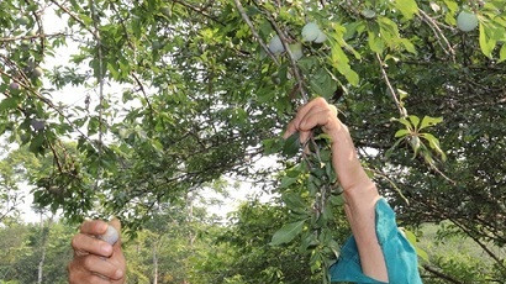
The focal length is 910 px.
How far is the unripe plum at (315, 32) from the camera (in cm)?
202.9
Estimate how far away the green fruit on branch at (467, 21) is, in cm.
197.1
